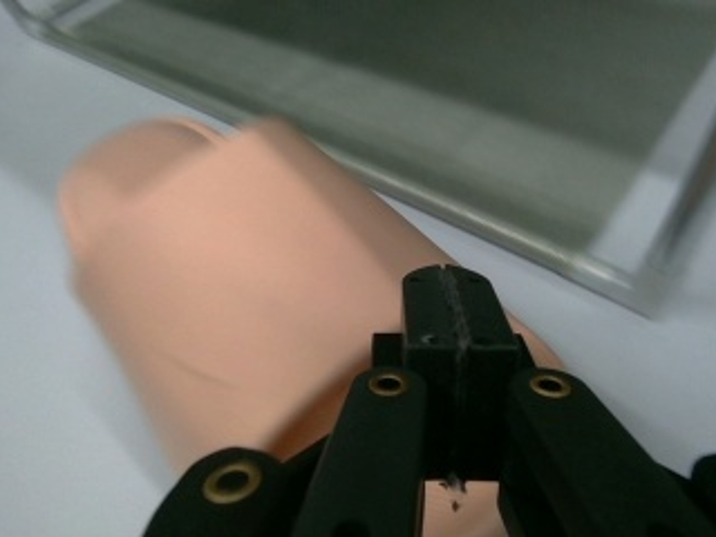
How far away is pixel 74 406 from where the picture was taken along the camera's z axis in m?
0.20

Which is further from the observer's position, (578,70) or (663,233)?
(578,70)

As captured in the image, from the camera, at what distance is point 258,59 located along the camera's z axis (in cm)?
32.0

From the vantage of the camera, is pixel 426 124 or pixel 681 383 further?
pixel 426 124

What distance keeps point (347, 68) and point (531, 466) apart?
0.906 ft

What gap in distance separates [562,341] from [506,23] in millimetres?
209

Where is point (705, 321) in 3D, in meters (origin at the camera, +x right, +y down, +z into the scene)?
(0.125, 0.019, 0.165)

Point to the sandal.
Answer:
(222, 325)

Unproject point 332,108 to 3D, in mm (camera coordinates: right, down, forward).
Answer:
(-14, -89, 273)

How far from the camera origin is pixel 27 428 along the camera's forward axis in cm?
20.0

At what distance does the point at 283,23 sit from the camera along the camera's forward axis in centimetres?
34.0

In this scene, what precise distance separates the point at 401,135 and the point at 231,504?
0.22 metres

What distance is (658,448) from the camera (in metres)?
0.15

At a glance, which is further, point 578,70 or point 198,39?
point 198,39

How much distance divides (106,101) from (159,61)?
46 millimetres

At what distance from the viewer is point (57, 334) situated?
0.22 m

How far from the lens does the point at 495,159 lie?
0.23 metres

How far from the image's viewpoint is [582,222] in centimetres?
19.6
